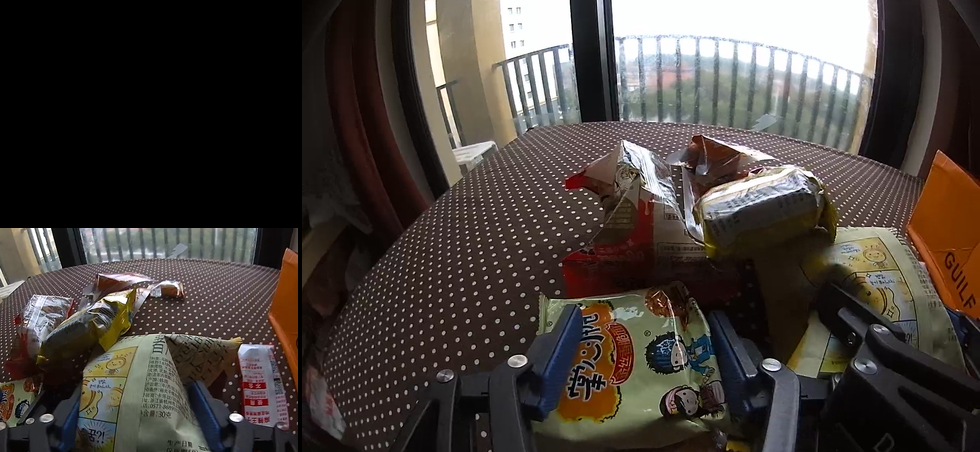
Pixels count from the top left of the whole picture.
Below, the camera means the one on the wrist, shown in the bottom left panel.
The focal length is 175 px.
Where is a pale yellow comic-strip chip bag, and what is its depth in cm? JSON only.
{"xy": [142, 399], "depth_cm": 7.7}
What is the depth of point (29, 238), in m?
1.662
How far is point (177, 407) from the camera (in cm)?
7.5
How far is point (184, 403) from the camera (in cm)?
8.4
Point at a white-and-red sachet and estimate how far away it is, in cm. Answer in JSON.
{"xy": [260, 385], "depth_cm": 13.7}
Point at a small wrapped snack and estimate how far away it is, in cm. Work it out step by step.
Location: (167, 290)
Edges: (149, 289), (183, 289)
Size in the image = 183 - 149 = 34 px
Actual size ≈ 5.8 cm
Distance from the camera = focal length * actual size / size in the image = 175 * 5.8 / 34 = 29.9 cm
